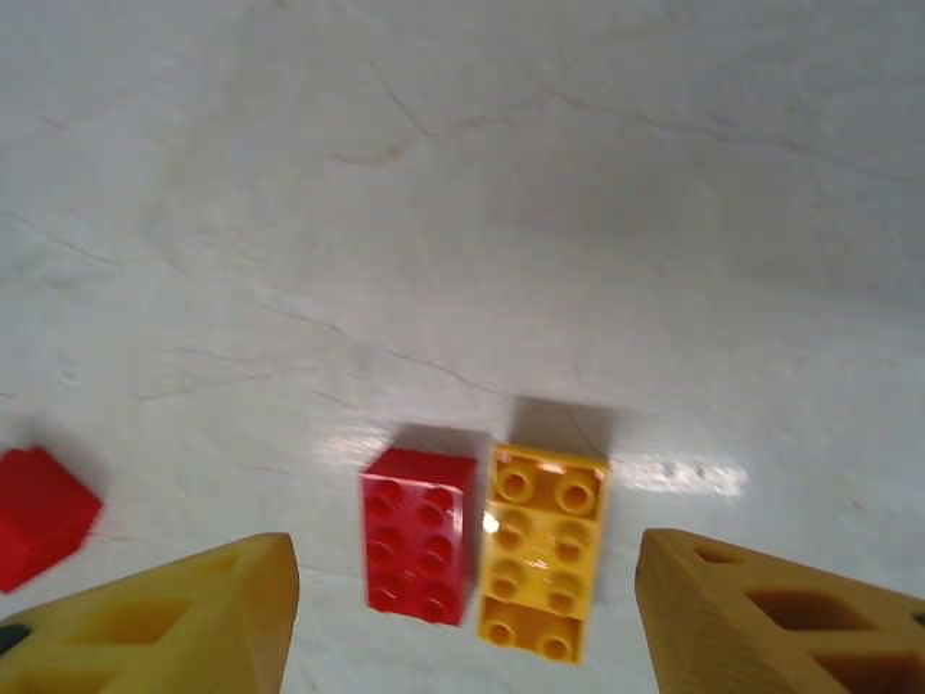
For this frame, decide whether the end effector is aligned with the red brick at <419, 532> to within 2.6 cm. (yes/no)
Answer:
no
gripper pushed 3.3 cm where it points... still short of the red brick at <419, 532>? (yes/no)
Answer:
yes
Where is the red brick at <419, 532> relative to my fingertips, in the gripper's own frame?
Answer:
left 1.2 cm, down 5.0 cm, forward 5.8 cm
